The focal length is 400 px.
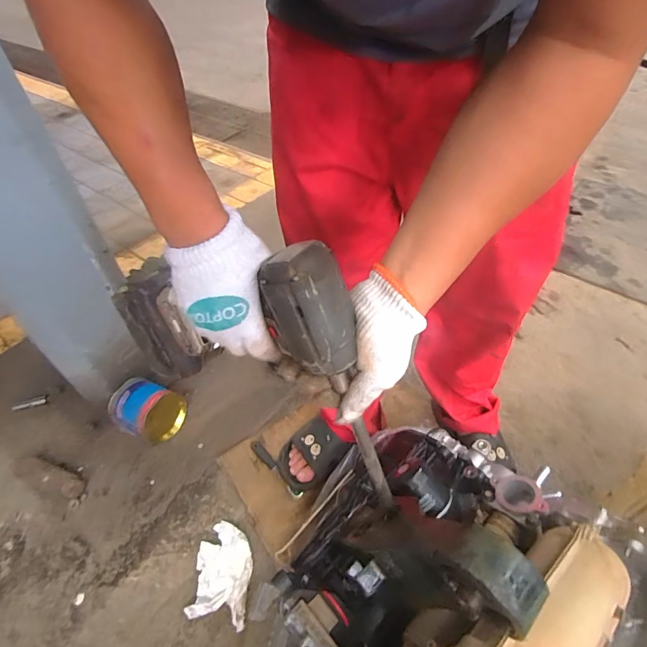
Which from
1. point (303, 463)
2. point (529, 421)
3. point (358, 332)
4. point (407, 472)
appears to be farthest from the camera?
point (529, 421)

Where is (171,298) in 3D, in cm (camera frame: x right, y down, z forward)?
(-15.8, -2.6, 41.8)

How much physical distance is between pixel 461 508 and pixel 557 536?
0.17 m

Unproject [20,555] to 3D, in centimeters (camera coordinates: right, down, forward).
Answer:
(-58.3, 44.7, 77.8)

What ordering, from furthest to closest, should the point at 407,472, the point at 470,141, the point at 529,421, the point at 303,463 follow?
the point at 529,421 → the point at 303,463 → the point at 407,472 → the point at 470,141

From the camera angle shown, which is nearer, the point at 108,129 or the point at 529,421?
the point at 108,129

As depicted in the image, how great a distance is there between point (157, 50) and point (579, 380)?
3.606ft

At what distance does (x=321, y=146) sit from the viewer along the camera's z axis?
0.50 m

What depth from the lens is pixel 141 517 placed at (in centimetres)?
81.1

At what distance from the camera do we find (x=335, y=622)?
1.660 ft

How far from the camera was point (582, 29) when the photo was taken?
0.806 feet

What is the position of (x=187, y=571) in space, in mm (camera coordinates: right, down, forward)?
(-257, 467, 762)

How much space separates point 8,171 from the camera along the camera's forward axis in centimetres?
61.4

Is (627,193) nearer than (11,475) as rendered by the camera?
No

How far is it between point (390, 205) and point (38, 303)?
0.64m

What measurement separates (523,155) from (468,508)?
0.49 metres

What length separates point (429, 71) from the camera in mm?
432

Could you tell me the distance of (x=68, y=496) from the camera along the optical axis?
829 millimetres

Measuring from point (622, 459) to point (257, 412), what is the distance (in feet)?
2.63

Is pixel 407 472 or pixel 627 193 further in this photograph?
pixel 627 193

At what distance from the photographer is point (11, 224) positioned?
25.02 inches

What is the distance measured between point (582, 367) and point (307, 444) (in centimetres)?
74.0

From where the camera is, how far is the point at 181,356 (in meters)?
0.46
